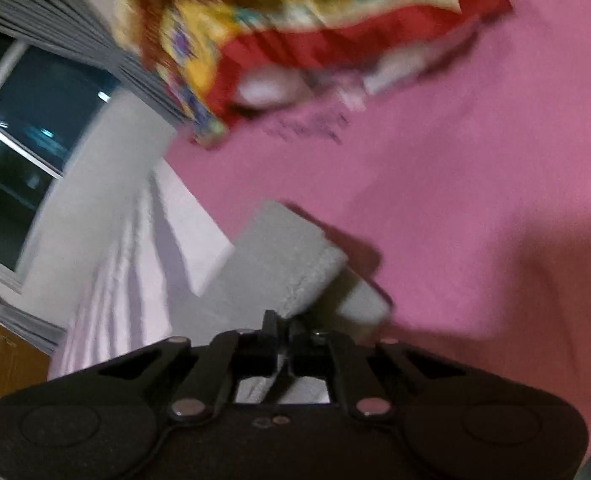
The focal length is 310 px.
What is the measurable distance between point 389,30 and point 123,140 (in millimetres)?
1857

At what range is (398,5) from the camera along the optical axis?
214mm

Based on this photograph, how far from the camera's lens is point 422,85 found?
0.736ft

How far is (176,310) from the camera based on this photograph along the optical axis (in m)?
0.33

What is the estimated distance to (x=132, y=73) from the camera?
1455mm

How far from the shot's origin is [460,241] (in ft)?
0.46

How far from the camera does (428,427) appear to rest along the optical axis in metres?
0.05

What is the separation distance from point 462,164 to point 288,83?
0.858ft

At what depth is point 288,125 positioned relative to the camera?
382mm

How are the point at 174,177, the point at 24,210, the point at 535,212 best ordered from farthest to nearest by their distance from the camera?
the point at 24,210 → the point at 174,177 → the point at 535,212

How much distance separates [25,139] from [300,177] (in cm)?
206.7

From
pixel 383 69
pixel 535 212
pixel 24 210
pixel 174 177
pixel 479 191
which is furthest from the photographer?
pixel 24 210

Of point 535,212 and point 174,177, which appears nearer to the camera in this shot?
point 535,212

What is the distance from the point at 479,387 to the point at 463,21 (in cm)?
28.9

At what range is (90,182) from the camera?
5.269 ft

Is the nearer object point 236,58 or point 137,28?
point 236,58

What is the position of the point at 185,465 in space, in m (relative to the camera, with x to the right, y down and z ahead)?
(-0.017, 0.036, 0.038)

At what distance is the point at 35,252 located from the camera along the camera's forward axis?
150.6 cm

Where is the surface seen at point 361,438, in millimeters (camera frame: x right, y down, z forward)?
(12, 36, 47)

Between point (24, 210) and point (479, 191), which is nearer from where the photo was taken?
point (479, 191)

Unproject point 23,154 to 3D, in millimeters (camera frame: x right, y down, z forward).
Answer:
(-1706, -553, 1346)

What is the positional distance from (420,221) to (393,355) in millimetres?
107

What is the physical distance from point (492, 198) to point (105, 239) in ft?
6.78
